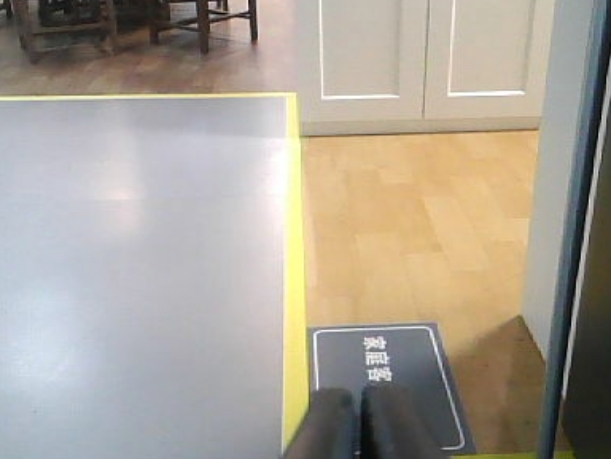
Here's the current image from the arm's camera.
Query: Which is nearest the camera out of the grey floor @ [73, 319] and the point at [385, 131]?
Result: The grey floor @ [73, 319]
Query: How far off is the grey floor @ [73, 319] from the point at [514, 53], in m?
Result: Approx. 1.90 meters
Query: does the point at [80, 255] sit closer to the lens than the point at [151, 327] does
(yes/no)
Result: No
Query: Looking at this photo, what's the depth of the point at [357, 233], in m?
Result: Approx. 2.24 meters
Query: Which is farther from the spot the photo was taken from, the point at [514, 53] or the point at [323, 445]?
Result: The point at [514, 53]
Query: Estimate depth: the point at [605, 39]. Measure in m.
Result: Approx. 0.76 meters
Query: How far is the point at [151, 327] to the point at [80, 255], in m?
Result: Approx. 0.45 meters
